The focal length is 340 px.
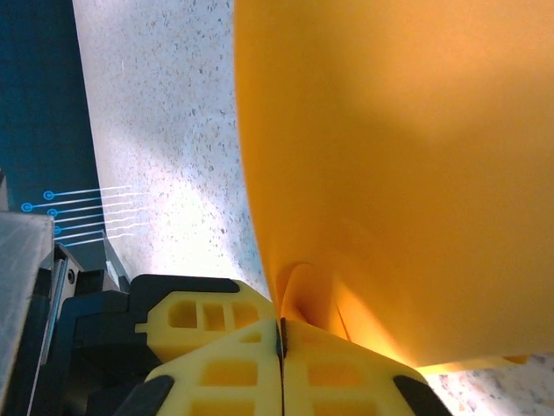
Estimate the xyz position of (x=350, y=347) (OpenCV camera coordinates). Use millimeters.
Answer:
(16, 30, 73)

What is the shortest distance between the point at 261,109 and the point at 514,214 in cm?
10.1

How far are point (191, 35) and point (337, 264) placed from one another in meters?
0.156

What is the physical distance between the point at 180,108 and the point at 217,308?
0.152m

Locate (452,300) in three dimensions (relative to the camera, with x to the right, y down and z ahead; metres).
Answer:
(0.044, 0.023, 0.084)

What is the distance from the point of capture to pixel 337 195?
0.113 metres

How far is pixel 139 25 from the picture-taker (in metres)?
0.275

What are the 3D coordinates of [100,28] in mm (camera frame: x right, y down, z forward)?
(-217, -221, 420)

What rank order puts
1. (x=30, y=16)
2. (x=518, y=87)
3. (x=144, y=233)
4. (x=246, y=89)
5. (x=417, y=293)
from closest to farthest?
(x=518, y=87) → (x=417, y=293) → (x=246, y=89) → (x=144, y=233) → (x=30, y=16)

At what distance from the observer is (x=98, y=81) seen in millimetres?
487

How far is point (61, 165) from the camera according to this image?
0.672 metres

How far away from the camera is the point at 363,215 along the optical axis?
0.105 metres

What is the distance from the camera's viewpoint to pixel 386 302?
10.3 cm

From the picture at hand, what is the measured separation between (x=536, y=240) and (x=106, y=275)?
0.153 meters

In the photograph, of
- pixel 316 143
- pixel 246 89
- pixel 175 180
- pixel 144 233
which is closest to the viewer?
pixel 316 143

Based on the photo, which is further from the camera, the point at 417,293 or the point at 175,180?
the point at 175,180

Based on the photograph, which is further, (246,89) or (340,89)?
(246,89)

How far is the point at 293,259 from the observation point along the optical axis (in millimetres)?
140

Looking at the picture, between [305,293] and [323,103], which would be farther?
[305,293]

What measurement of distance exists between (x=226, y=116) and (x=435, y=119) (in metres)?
0.116

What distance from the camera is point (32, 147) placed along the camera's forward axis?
64.2 cm

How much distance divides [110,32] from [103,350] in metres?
0.381

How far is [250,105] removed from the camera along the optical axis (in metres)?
0.150
